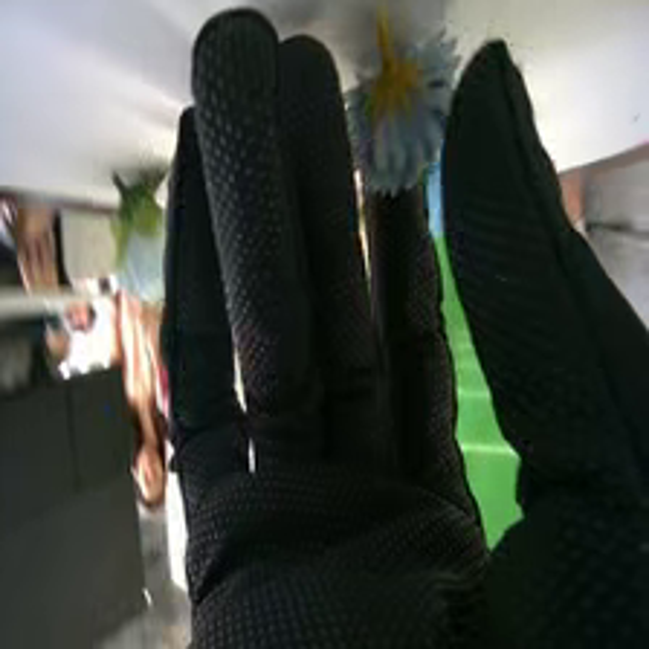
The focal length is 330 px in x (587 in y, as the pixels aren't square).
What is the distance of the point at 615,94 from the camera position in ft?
0.519

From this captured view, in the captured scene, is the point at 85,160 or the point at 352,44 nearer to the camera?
the point at 352,44

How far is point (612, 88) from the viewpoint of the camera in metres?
0.153

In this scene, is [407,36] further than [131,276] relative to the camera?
No

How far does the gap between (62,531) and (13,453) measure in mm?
126

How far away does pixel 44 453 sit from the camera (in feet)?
2.159

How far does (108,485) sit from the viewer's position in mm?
738

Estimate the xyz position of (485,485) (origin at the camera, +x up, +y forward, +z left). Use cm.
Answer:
(-35.6, 126.2, -61.1)

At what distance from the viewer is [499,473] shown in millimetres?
1236

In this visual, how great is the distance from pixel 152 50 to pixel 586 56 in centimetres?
16.0

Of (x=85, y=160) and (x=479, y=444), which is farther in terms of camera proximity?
(x=479, y=444)

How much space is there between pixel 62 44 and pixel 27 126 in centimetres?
5.1

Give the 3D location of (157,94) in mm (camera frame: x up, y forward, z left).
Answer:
(46, 117, 61)

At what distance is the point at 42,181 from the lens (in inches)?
6.44

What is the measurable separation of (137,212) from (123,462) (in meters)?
0.748

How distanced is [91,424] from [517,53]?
862mm

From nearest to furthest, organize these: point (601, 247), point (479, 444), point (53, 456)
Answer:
1. point (601, 247)
2. point (53, 456)
3. point (479, 444)

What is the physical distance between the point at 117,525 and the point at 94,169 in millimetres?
760

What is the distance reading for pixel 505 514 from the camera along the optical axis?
1243 mm

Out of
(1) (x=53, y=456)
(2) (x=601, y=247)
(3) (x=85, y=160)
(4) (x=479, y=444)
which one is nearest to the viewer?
(3) (x=85, y=160)

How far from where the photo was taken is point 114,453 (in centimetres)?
75.0

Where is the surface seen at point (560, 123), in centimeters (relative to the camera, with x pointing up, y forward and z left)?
(6.3, 18.3, -13.1)

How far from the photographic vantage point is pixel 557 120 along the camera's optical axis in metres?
0.180
